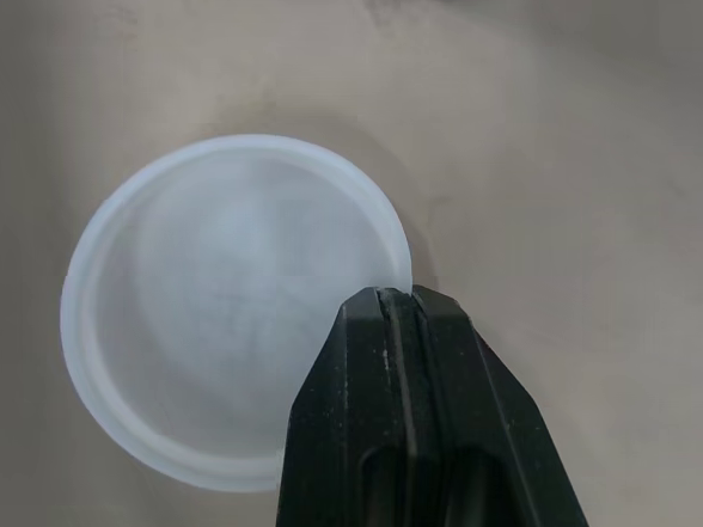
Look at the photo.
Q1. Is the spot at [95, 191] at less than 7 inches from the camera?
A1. Yes

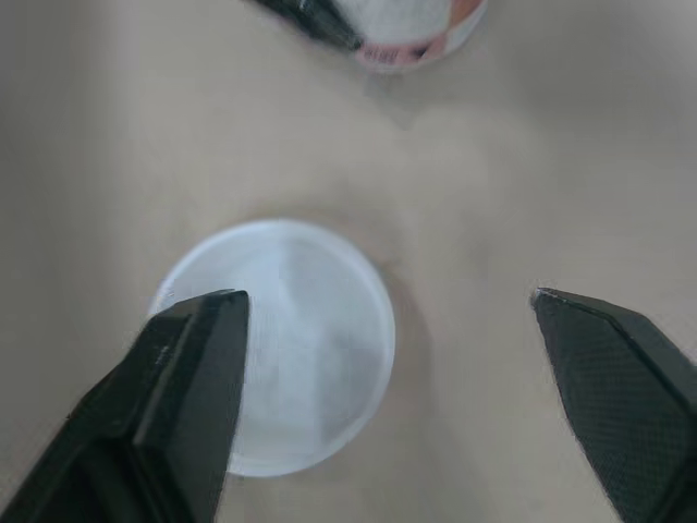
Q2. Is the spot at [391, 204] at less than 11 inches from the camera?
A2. Yes

